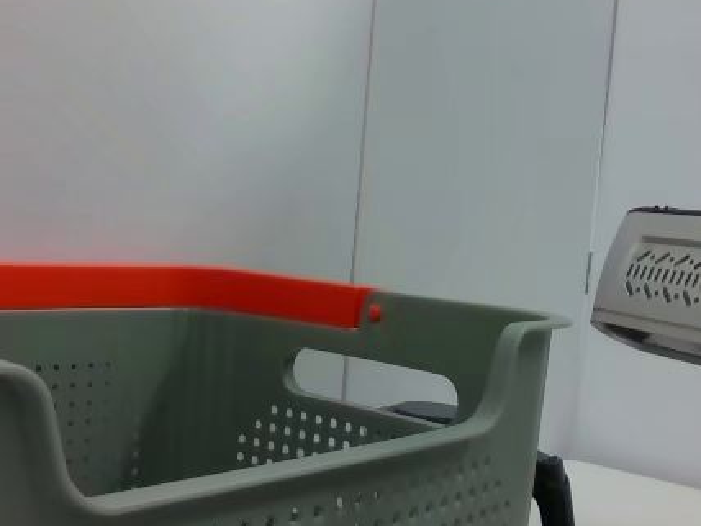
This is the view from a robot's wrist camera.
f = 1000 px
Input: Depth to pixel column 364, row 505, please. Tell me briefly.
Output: Roughly 32.0 cm.
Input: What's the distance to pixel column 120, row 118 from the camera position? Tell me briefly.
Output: 55.0 cm, roughly.
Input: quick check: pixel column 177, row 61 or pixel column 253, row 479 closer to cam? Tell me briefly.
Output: pixel column 253, row 479
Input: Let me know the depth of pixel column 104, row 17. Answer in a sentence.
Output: The camera is 53.6 cm from pixel column 104, row 17.
